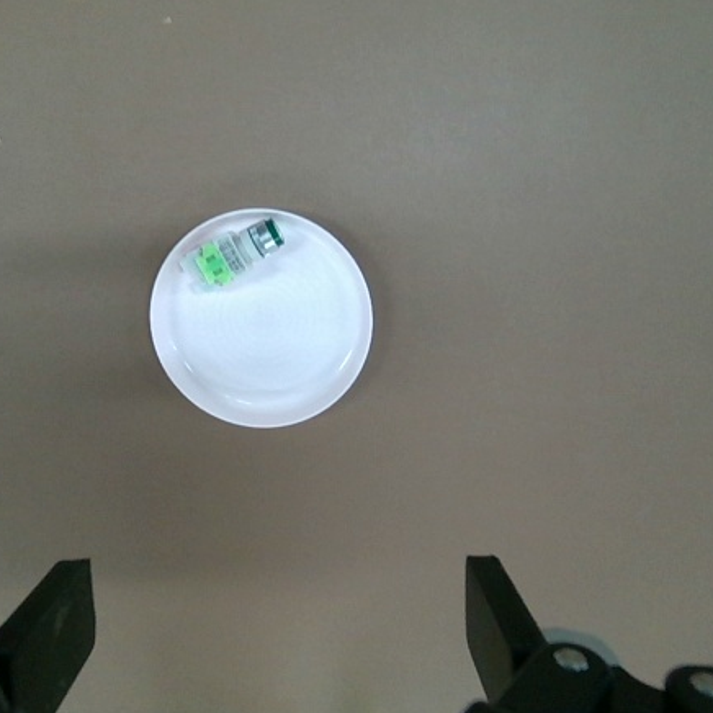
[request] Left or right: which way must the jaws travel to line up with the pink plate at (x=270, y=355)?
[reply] left
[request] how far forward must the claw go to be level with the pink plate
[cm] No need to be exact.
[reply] 39 cm
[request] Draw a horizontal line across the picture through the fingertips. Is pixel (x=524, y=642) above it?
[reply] no
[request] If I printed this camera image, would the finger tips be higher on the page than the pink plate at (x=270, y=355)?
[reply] no
